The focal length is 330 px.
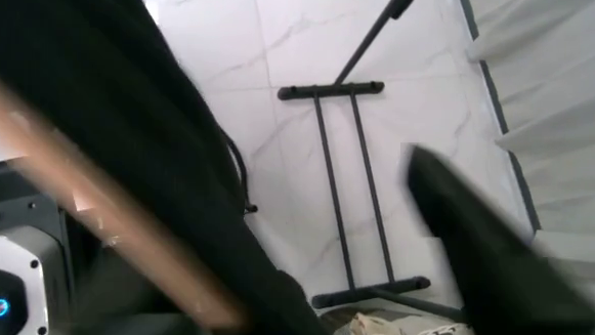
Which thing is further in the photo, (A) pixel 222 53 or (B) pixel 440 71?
(B) pixel 440 71

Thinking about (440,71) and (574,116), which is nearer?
(574,116)

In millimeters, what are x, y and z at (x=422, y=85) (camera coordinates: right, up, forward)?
(496, 327, 1341)

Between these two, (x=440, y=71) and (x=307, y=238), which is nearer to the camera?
(x=307, y=238)

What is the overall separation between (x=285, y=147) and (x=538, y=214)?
0.978 metres

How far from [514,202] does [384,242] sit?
56.8 cm

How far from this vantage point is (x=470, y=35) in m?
1.445

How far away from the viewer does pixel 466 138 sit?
1.327 meters

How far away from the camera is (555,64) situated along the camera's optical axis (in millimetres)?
1167

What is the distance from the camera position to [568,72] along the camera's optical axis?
3.722ft

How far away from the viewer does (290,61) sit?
124.0 centimetres

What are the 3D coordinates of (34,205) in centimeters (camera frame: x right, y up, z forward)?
(-26.6, -3.8, 32.2)

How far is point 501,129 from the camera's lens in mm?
1357

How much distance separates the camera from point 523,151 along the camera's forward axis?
1.285 metres

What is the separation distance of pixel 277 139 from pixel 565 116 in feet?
3.164

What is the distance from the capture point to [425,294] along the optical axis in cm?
115.2

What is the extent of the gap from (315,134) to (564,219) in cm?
91.8

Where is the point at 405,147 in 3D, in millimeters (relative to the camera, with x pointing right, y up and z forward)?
(400, 77, 1261)

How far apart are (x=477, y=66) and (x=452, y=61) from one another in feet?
0.375

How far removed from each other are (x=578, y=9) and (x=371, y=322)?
1.168 metres

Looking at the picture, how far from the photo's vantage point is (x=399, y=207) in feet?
3.955
